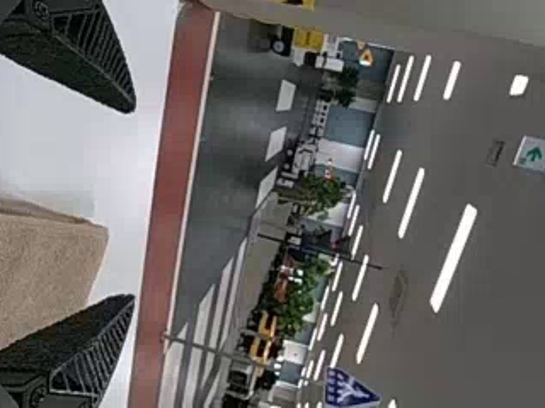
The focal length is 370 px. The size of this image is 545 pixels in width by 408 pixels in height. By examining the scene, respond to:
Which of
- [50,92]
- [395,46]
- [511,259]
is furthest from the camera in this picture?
[511,259]

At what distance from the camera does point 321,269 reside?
37.981 ft

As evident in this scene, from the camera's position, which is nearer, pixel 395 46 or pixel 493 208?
pixel 395 46

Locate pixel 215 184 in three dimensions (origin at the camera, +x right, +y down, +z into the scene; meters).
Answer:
(-0.628, -0.217, 4.096)

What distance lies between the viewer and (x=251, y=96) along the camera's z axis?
459.0cm

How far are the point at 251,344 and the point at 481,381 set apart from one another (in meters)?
6.266

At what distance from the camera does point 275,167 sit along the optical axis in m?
8.194

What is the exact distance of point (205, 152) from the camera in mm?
3511

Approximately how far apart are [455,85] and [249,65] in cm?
336.5

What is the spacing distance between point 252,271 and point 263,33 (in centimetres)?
501.7

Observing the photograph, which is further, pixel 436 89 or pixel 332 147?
pixel 332 147

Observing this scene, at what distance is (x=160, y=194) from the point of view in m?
2.828

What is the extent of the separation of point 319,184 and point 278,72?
4.123 meters

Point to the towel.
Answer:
[38,276]

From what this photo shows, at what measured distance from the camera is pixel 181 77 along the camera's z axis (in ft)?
8.486

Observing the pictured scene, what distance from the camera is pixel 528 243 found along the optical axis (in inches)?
108.51

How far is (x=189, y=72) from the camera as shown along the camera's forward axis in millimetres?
2691

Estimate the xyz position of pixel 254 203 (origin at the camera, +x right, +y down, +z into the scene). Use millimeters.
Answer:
(-322, -17, 6749)
